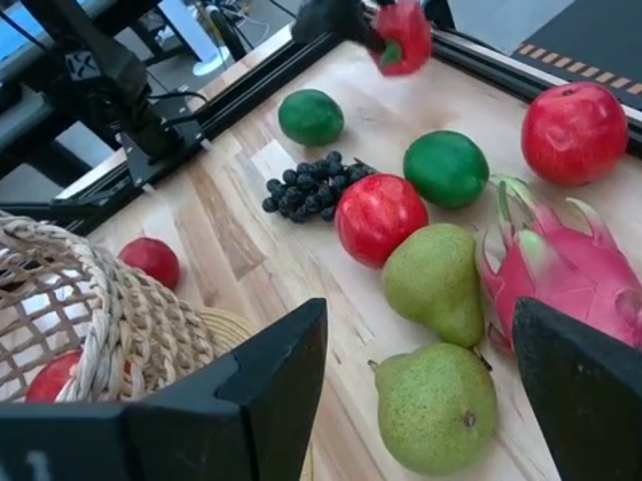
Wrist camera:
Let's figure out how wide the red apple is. Roughly 7.9 cm.
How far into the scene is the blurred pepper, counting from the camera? Roughly 48.0 cm.
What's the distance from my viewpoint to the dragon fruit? Roughly 24.6 cm.
